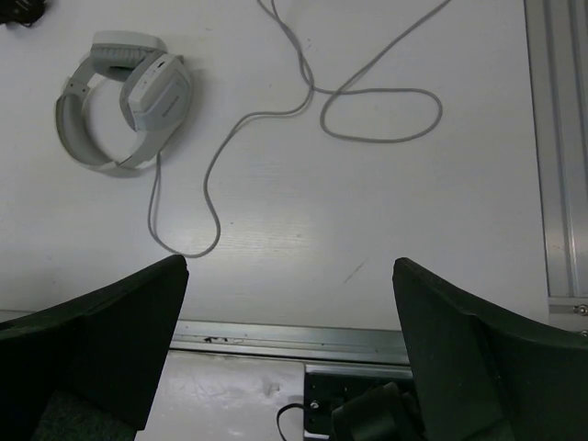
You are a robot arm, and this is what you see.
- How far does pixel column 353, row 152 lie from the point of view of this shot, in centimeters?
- The depth is 49.4 centimeters.
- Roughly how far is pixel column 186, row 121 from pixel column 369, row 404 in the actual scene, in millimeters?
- Approximately 457 millimeters.
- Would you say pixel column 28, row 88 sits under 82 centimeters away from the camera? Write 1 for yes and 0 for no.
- 1
